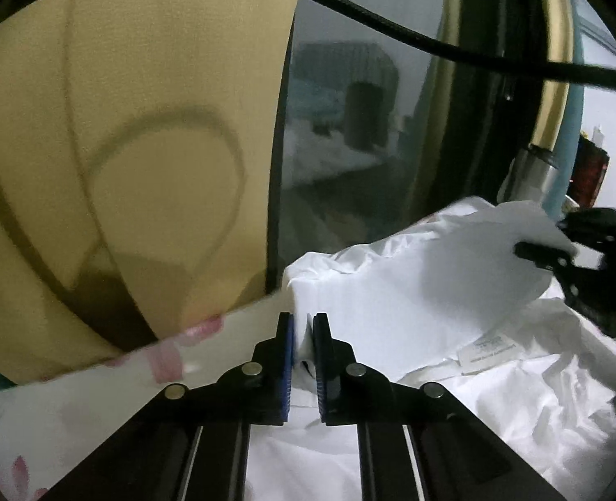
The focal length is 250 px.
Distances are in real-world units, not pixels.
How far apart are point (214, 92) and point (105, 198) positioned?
7.2cm

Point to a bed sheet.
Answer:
(99, 399)

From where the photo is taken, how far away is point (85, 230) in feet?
0.313

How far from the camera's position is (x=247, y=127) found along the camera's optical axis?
121 millimetres

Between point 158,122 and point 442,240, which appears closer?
point 158,122

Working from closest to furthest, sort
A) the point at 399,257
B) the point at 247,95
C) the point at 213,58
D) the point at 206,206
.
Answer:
1. the point at 213,58
2. the point at 247,95
3. the point at 206,206
4. the point at 399,257

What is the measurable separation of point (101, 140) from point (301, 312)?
14.5 centimetres

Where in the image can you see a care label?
(485, 353)

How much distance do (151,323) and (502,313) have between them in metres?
0.296

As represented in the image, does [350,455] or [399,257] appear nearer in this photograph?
[350,455]

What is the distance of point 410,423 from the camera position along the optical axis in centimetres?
5.7

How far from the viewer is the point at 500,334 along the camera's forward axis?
16.3 centimetres

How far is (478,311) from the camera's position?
7.10 inches

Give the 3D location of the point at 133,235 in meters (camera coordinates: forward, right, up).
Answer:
(0.114, -0.095, 0.009)

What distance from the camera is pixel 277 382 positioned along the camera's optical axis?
0.245 feet

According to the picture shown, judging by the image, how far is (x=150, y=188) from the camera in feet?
0.347

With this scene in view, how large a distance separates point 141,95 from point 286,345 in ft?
0.402

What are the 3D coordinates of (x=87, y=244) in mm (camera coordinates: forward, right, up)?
(103, -125, 4)

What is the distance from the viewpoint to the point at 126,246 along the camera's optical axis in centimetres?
11.5

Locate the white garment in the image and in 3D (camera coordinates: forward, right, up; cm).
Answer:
(419, 289), at (19.5, 9.3, -3.2)
